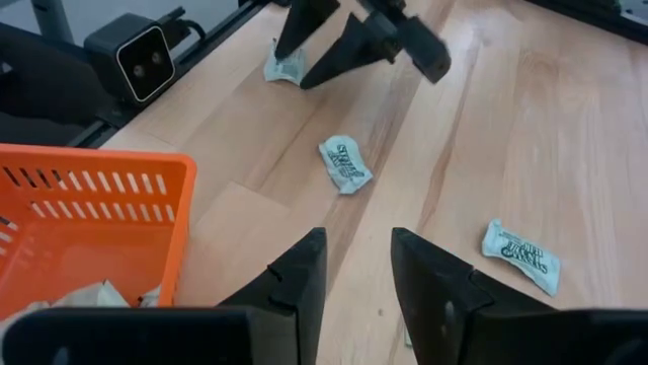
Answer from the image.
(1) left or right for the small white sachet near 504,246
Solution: right
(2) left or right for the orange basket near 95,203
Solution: left
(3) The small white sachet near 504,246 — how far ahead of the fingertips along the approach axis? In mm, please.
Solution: 100
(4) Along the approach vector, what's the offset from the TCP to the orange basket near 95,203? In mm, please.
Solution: 69
